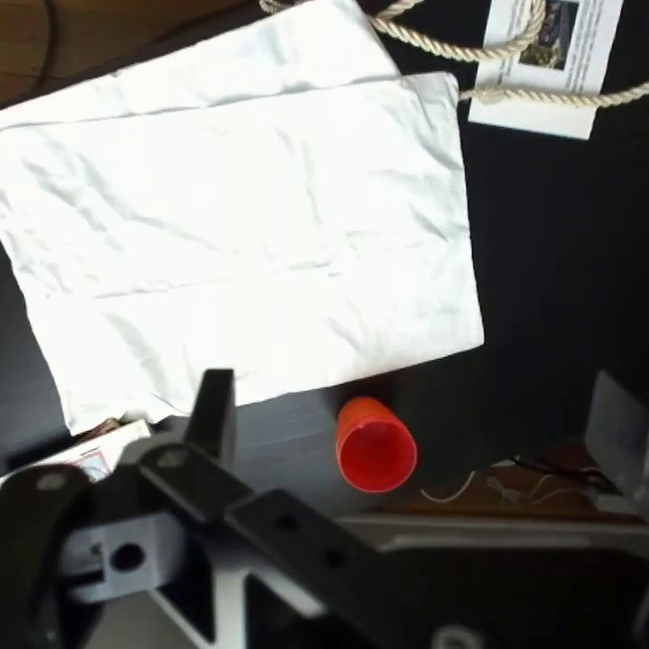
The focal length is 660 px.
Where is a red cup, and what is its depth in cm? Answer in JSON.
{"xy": [375, 451], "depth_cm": 69.7}
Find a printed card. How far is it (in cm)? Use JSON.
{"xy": [525, 118], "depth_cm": 66.0}
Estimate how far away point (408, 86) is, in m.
0.644
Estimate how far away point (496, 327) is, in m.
0.712
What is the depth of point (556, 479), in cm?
132.4
